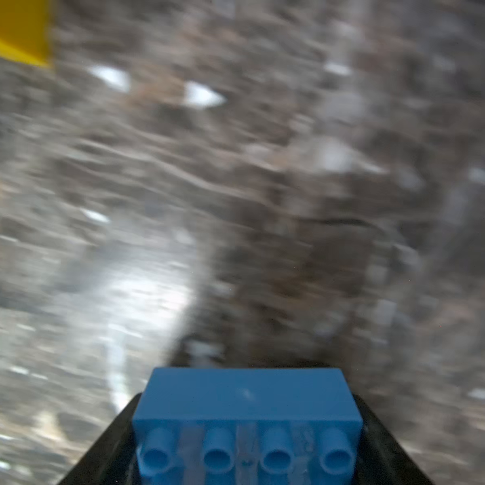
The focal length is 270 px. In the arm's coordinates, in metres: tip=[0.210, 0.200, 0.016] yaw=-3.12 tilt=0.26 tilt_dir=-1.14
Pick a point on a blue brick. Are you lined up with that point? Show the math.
Blue brick: pixel (244, 392)
Spot straight below the gripper: (245, 404)
Error right in the image ≈ 0.001 m
Error up in the image ≈ 0.014 m
Image right, in the arm's axes = (cos(yaw), sin(yaw)) = (cos(-3.12), sin(-3.12)) = (-1.000, -0.022)
Image up, in the arm's axes = (-sin(yaw), cos(yaw)) = (0.022, -1.000)
Move = error right · image right + error up · image up = 0.001 · (-1.000, -0.022) + 0.014 · (0.022, -1.000) = (-0.001, -0.014) m
Goal = tip + move = (0.210, 0.200) + (-0.001, -0.014) = (0.209, 0.186) m
Length of the move = √((-0.001)² + (-0.014)²) = 0.014 m
Lined up (within 0.02 m)? 0.014 < 0.02, so yes
